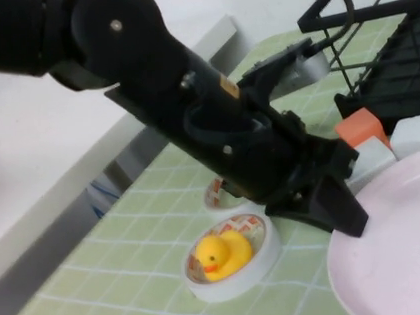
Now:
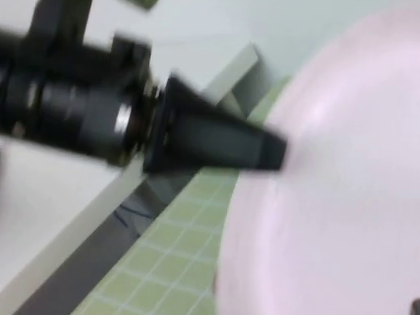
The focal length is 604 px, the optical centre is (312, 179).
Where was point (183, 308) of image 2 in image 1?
[177, 229]
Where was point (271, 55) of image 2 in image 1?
[247, 26]
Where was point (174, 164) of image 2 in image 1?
moved
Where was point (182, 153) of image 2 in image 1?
moved
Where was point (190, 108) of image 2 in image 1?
moved
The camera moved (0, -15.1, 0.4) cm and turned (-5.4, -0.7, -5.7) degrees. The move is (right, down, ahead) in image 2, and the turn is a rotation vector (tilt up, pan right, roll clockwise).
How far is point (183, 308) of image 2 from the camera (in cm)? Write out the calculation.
In image 1: (177, 229)
Lens distortion: small
Corrected for the turn = (177, 229) rotated by (5.4, 0.7, 5.7) degrees = (184, 159)
Disparity in y = 159 - 308 = -149 px
Pixels from centre = 159 - 179 = -20 px
Depth = (focal length · move down - pixels from centre · move ahead) / disparity = (604 · (-15.1) - (-20) · 0.4) / (-149) = (-9120.4 - (-8)) / (-149) = -9112.4 / (-149) = 61.2 cm
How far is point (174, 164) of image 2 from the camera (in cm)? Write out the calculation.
In image 1: it moved, so can't triangulate
Depth ≈ 31.5 cm
